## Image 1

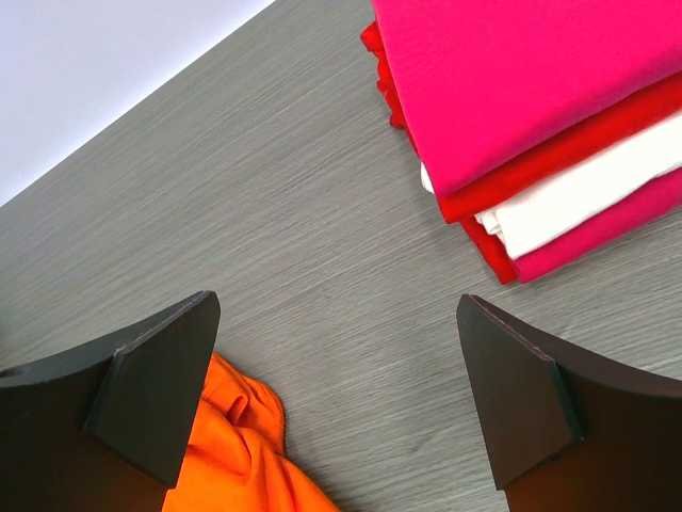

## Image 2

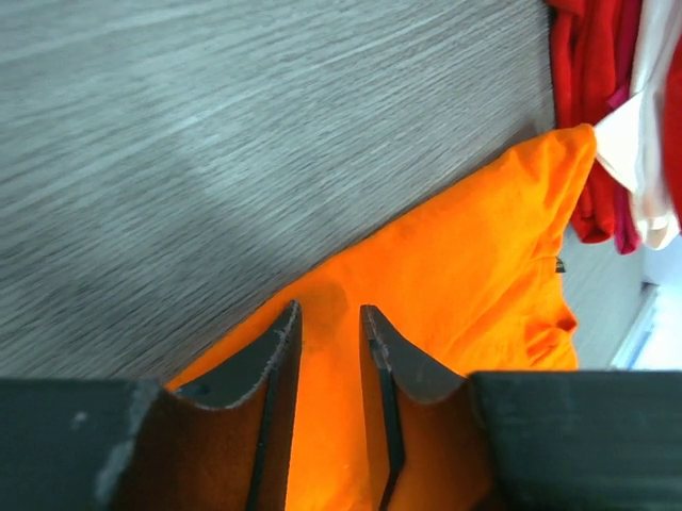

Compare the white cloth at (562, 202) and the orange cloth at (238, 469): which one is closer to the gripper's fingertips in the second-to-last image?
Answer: The white cloth.
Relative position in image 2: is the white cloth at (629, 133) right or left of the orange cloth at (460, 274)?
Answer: Right.
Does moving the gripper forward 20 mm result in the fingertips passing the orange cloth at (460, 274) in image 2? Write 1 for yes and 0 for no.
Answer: 0
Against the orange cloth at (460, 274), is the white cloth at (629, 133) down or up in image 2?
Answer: Up.
